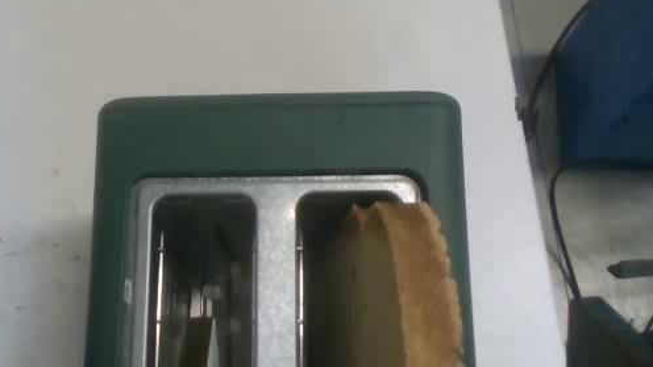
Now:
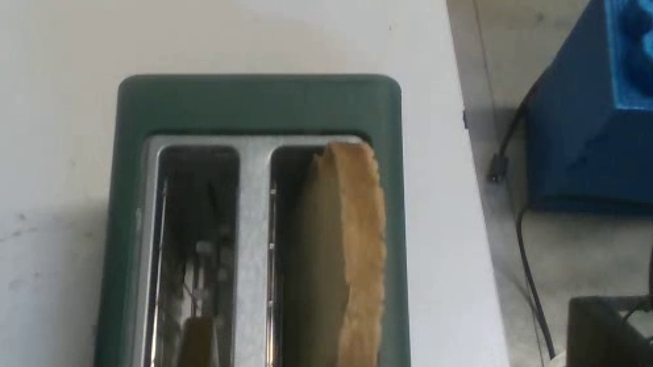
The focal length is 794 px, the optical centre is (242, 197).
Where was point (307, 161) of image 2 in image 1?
[342, 208]
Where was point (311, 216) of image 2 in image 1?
[350, 285]
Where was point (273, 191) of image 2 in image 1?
[299, 247]
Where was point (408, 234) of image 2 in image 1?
hidden
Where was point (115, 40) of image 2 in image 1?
[99, 20]
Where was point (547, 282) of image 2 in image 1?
[578, 245]
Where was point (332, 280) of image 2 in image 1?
out of view
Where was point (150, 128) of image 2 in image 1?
[141, 171]
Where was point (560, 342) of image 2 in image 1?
hidden
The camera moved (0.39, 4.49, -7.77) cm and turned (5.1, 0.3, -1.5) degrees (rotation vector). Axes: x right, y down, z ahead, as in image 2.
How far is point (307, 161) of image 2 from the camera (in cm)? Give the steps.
Same point in image 1: (342, 208)
Lens distortion: small
With the camera's turn undone = (342, 208) rotated by (-5.1, -0.3, 1.5) degrees = (337, 282)
Shift in y = 282 - 161 = 121 px
Pixels from centre = 282 - 197 = 85 px
Depth = (focal length * move down - pixels from centre * move ahead) / shift = (794 * 4.49 - 85 * (-7.77)) / 121 = (3565.06 - (-660.45)) / 121 = 4225.51 / 121 = 34.9 cm
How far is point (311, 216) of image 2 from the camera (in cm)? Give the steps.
Same point in image 1: (350, 285)
Lens distortion: small
With the camera's turn undone = (350, 285) rotated by (-5.1, -0.3, 1.5) degrees = (344, 360)
Shift in y = 360 - 216 = 144 px
Pixels from centre = 360 - 197 = 163 px
Depth = (focal length * move down - pixels from centre * move ahead) / shift = (794 * 4.49 - 163 * (-7.77)) / 144 = (3565.06 - (-1266.51)) / 144 = 4831.57 / 144 = 33.6 cm
